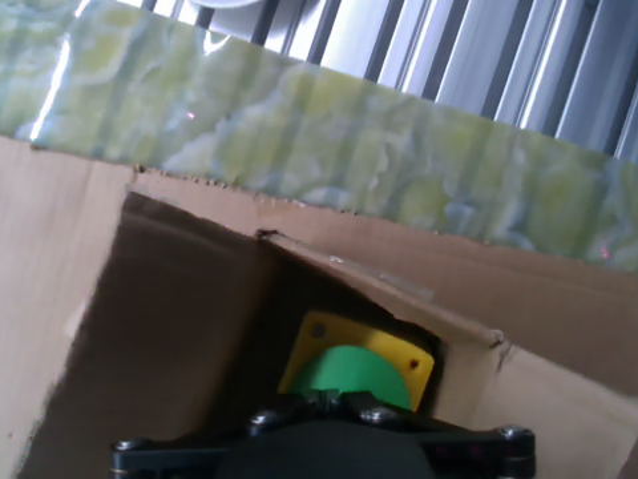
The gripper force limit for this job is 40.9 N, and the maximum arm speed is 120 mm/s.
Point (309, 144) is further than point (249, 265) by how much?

14cm

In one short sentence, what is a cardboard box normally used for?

It is normally used for storing or transporting items.

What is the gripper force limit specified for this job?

40.9 N

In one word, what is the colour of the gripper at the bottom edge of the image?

Black

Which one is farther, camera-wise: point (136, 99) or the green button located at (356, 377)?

point (136, 99)

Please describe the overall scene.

The view looks down at an open cardboard structure containing a green, rounded object on a yellow base. A dark gripper is visible at the bottom edge. Shiny, patterned tape runs along the cardboard, and a ridged, silvery surface is visible at the top.

